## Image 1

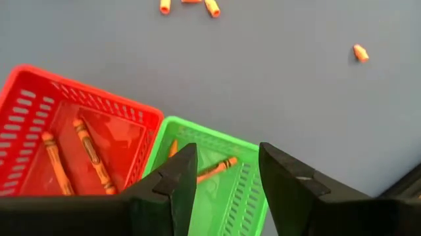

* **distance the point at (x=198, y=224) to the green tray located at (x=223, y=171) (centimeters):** 6.2
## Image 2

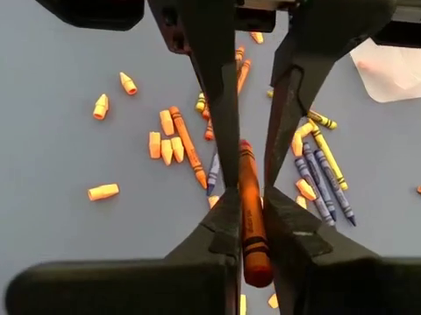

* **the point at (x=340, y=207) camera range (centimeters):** 30.9
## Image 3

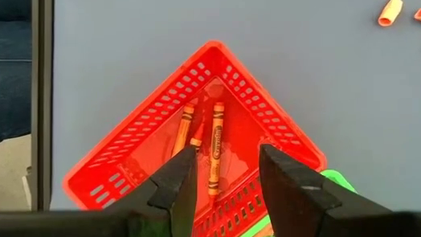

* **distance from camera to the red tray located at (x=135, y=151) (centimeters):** 23.8
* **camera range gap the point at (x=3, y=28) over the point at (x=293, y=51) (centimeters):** 17.4
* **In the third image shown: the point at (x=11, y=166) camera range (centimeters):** 112.3
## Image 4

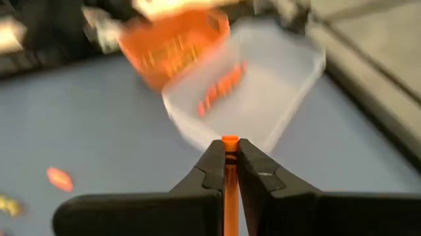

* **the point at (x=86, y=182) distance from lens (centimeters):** 25.2
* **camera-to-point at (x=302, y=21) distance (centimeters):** 39.9
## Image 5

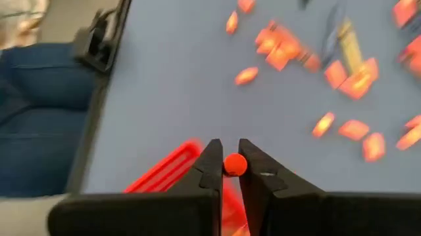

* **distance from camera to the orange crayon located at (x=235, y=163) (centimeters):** 8.1
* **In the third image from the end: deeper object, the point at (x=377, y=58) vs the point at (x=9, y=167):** point at (x=9, y=167)
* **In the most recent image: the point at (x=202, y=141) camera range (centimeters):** 26.7
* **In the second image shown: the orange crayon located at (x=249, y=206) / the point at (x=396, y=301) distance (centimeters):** 6.6
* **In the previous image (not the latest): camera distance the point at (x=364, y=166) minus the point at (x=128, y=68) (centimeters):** -10.8
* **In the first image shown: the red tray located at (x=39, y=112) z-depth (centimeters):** 18.6
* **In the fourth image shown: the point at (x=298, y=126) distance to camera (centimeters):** 28.9
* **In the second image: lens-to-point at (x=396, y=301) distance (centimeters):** 3.6
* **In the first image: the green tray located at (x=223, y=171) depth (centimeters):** 24.0
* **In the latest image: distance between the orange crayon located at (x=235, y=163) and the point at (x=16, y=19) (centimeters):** 211.2
